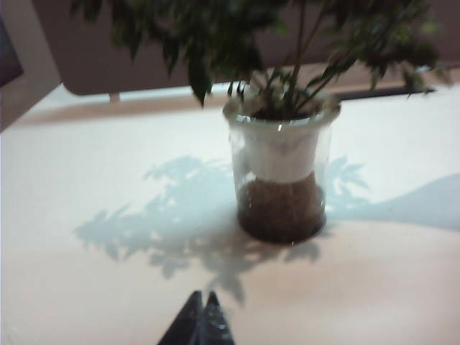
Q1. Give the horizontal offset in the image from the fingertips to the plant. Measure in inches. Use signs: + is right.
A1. 4.9

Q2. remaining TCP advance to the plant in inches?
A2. 9.0

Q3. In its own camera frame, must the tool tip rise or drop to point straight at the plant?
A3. up

